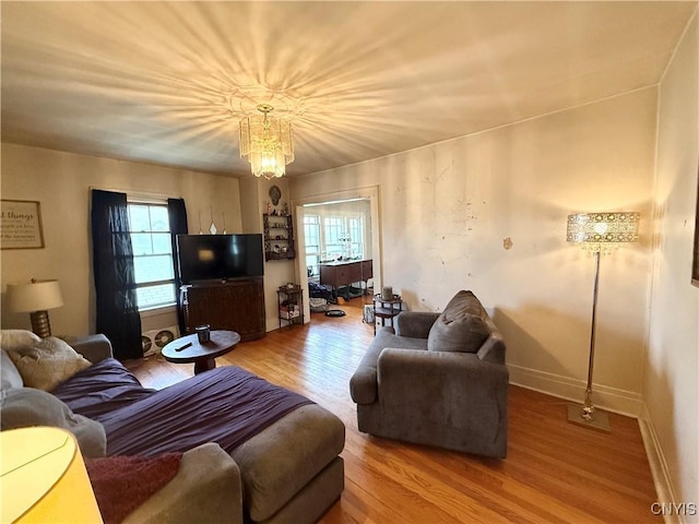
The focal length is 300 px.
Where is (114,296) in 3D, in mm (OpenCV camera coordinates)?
(-2731, 399, 3443)

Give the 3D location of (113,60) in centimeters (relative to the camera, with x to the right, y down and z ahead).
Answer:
(-124, -106, 156)

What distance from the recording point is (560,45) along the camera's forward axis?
1.55 metres

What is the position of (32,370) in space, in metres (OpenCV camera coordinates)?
(-2.05, 0.70, 1.92)

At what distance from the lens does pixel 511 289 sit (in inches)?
110

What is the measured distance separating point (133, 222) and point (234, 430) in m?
3.38

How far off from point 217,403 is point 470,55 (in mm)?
2403

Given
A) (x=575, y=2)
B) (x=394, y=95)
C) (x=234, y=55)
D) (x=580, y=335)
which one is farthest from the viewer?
(x=580, y=335)

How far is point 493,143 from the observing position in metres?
2.79

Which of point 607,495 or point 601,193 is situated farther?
point 601,193

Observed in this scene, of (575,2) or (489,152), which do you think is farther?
(489,152)

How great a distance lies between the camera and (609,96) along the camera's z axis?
2.18 meters

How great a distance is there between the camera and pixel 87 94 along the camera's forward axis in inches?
75.4

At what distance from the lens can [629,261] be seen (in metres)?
2.22

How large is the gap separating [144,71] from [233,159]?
1898mm

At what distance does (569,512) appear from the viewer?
4.98 ft

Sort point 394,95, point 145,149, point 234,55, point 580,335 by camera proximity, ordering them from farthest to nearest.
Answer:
1. point 145,149
2. point 580,335
3. point 394,95
4. point 234,55

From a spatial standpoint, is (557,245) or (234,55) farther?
(557,245)

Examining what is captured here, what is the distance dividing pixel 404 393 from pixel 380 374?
190 millimetres

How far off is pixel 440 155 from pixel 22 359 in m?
3.77

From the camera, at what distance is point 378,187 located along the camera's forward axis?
12.3 feet

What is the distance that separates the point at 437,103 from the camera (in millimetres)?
2191

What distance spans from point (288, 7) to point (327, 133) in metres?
1.51
